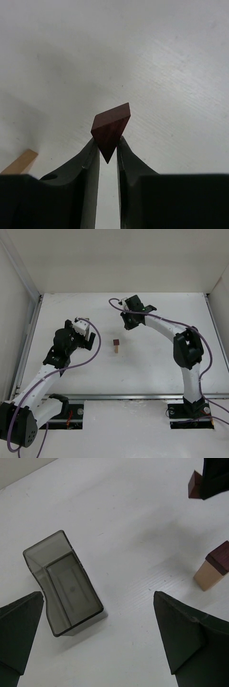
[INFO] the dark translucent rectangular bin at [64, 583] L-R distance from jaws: 0.068 meters left
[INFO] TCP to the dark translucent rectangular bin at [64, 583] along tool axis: 0.128 meters
